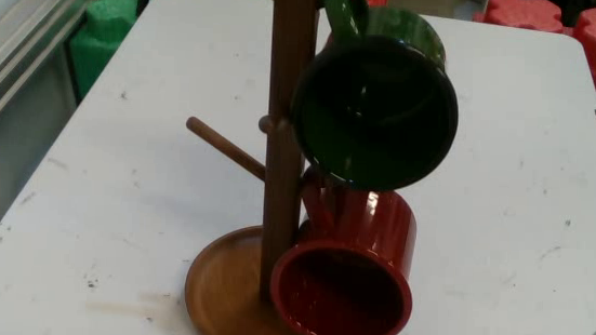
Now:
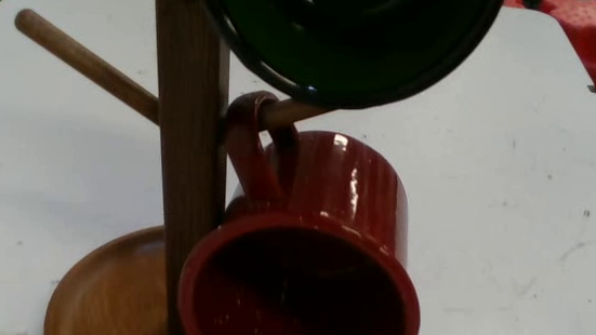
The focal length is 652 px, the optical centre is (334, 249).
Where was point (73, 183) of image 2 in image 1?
[192, 188]
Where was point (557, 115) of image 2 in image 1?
[563, 137]
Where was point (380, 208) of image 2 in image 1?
[392, 235]
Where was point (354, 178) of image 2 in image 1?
[379, 219]
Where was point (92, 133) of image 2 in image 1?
[204, 149]
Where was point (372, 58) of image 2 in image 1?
[387, 158]
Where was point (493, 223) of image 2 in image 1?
[493, 229]
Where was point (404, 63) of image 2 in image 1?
[402, 166]
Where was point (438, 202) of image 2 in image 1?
[453, 211]
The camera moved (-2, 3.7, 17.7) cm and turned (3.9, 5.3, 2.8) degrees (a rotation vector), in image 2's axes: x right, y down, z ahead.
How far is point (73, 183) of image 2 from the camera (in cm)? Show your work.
In image 1: (192, 188)
Lens distortion: small
Without the rotation = (192, 188) rotated by (-3.9, -5.3, -2.8) degrees = (126, 240)
Parallax in y = 240 - 183 = 57 px
Pixels from centre = 240 - 249 = -9 px
Depth = (focal length × move down - pixels from centre × move ahead) / parallax = (652 × 3.7 - (-9) × 17.7) / 57 = (2412.4 - (-159.3)) / 57 = 2571.7 / 57 = 45.1 cm
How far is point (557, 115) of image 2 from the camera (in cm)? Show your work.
In image 1: (563, 137)
Lens distortion: small
Without the rotation = (563, 137) rotated by (-3.9, -5.3, -2.8) degrees = (491, 175)
Parallax in x = 491 - 557 = -66 px
Pixels from centre = 491 - 334 = 157 px
Depth = (focal length × move right - pixels from centre × move ahead) / parallax = (652 × (-2) - 157 × 17.7) / (-66) = (-1304 - 2778.9) / (-66) = -4082.9 / (-66) = 61.9 cm
